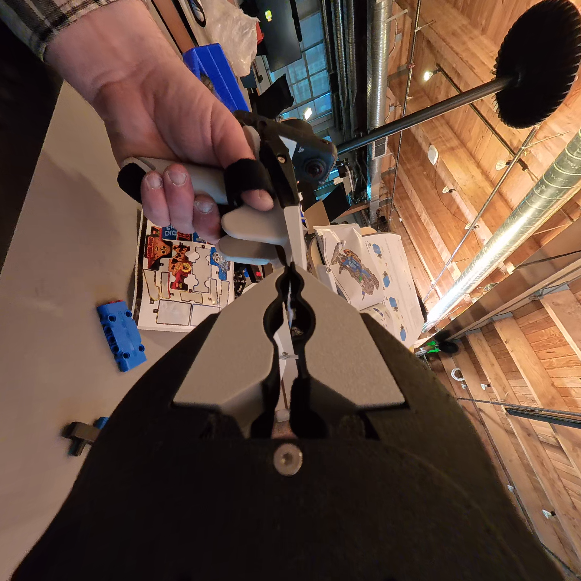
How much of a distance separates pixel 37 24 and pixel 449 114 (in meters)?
5.274

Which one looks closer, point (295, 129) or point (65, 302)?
point (65, 302)

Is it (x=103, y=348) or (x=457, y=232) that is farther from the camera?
(x=457, y=232)

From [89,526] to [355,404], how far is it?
5.6 cm

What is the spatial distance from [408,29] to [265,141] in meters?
5.983

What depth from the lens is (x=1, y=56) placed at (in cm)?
16.0

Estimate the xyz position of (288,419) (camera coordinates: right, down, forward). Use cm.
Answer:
(-0.3, 21.2, 40.0)

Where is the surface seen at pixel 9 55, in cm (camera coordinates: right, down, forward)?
(-19.1, -16.0, 16.6)

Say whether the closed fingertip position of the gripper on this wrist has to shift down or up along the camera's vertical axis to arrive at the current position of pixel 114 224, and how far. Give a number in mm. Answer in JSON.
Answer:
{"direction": "up", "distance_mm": 48}

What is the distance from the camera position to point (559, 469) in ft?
12.725

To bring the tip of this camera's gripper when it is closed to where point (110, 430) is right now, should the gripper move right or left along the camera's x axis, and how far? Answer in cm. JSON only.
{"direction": "left", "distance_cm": 4.3}

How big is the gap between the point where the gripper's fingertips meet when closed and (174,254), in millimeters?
173

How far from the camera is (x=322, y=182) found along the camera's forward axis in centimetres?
27.6

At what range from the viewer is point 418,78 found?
14.040 feet

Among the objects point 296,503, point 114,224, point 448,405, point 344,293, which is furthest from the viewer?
point 344,293

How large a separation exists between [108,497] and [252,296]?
71mm

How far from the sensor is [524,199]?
2095 millimetres

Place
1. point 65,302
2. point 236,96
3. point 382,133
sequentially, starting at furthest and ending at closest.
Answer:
point 382,133 > point 236,96 > point 65,302

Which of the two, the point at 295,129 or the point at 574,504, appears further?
the point at 574,504

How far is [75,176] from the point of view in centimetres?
20.9

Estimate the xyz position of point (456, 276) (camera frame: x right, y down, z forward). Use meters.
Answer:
(3.039, -0.258, 4.463)

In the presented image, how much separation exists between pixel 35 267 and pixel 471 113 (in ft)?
15.907

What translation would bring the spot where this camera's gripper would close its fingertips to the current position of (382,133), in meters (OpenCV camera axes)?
(0.410, -0.687, 0.940)

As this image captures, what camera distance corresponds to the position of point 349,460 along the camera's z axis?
0.049 metres

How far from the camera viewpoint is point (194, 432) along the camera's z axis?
5.7cm

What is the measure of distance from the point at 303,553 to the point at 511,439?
6.734m

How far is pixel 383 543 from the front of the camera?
0.129 ft
